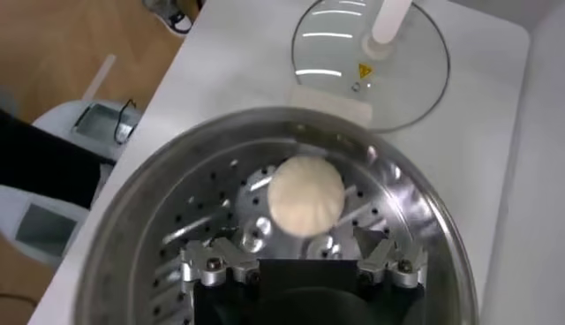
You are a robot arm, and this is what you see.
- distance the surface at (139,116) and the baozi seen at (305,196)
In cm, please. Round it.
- roughly 100 centimeters
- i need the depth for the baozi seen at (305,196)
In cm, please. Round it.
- roughly 26 centimeters
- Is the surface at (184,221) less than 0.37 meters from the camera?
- yes
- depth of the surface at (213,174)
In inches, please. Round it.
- roughly 12 inches
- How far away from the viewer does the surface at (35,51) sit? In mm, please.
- roughly 1364 millimeters
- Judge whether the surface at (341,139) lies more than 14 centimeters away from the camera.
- yes
